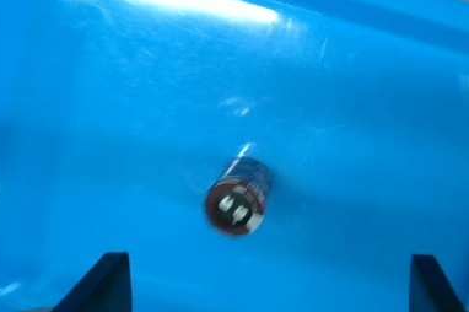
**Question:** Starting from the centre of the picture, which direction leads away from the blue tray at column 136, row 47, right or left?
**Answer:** Right.

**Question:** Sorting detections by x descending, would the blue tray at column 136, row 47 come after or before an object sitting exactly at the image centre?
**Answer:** After.

